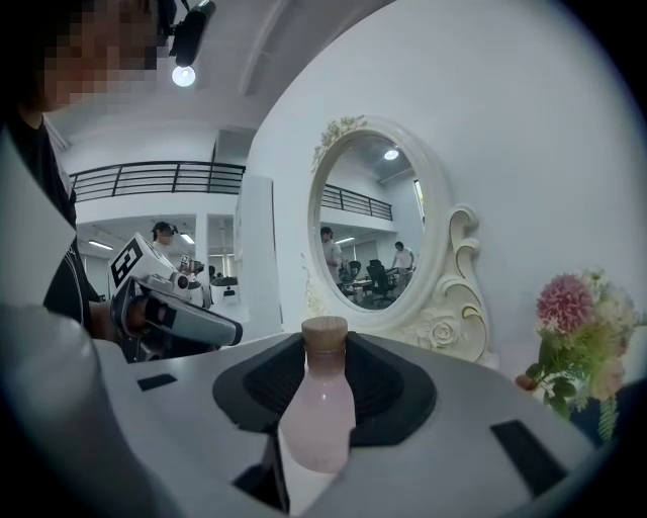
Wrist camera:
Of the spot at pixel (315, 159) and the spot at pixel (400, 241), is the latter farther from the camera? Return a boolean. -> false
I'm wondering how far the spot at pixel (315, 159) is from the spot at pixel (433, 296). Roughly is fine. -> 61 cm
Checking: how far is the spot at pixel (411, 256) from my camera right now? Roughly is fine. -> 33 cm
